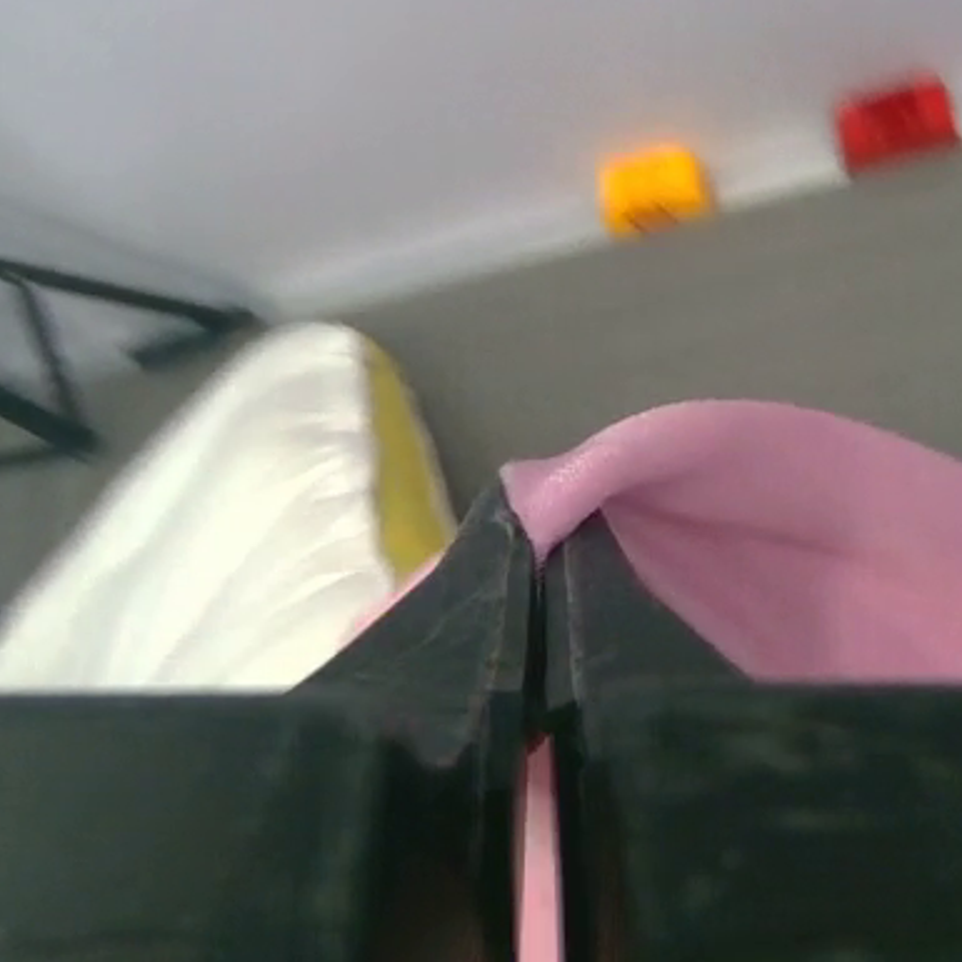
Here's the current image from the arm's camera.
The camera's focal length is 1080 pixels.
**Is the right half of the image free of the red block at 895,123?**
No

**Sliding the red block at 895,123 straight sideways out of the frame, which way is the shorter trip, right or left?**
Right

